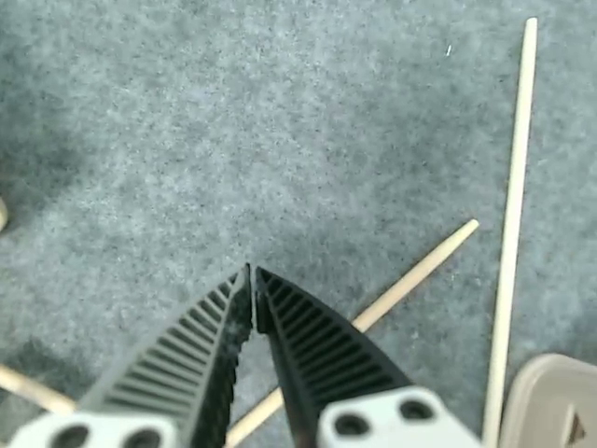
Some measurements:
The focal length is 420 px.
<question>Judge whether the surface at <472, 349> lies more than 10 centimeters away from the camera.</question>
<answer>Yes</answer>
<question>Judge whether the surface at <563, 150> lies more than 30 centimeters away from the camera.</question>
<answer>No</answer>
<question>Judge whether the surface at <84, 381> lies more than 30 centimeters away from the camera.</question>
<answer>No</answer>
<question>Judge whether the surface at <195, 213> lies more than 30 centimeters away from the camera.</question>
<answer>No</answer>
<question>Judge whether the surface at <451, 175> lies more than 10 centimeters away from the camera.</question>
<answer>Yes</answer>
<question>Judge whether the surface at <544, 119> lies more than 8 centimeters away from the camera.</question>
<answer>Yes</answer>
